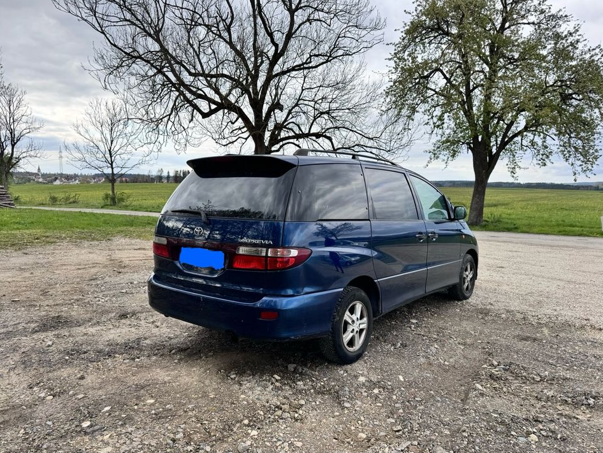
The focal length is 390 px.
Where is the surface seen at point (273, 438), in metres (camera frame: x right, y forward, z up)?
(-0.17, 2.36, -1.27)

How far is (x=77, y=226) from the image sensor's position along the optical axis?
519 inches

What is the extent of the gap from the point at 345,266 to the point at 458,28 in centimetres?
1840

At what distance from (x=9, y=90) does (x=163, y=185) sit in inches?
1771

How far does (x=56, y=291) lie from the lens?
545cm

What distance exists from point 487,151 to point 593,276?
43.4ft

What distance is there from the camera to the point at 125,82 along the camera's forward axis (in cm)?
1528

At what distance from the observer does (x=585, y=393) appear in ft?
9.70

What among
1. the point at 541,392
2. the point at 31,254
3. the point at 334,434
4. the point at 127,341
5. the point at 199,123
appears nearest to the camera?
the point at 334,434

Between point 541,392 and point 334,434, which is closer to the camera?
point 334,434

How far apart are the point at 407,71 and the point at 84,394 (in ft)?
63.7

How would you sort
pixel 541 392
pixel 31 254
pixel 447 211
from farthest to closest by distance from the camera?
pixel 31 254 > pixel 447 211 > pixel 541 392

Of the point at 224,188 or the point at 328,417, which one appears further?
the point at 224,188

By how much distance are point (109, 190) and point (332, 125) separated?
2049 inches

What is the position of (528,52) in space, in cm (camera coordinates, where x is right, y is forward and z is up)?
(977, 1685, 750)

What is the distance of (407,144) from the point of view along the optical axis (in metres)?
17.1

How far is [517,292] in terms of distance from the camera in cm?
596

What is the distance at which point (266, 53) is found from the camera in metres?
16.4

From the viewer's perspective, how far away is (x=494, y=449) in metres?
2.32

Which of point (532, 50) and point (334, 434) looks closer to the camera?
point (334, 434)

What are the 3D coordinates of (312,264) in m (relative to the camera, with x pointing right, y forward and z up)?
(0.09, 2.97, -0.29)

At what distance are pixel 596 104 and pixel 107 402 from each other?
70.3ft

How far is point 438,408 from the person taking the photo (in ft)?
9.01
